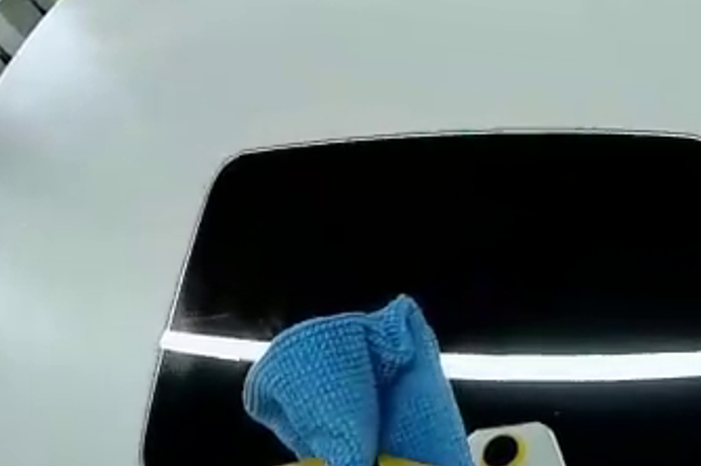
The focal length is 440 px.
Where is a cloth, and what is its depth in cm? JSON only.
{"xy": [351, 387], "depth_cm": 10.0}
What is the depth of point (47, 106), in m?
0.383
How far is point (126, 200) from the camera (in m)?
0.242
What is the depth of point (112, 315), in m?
0.207
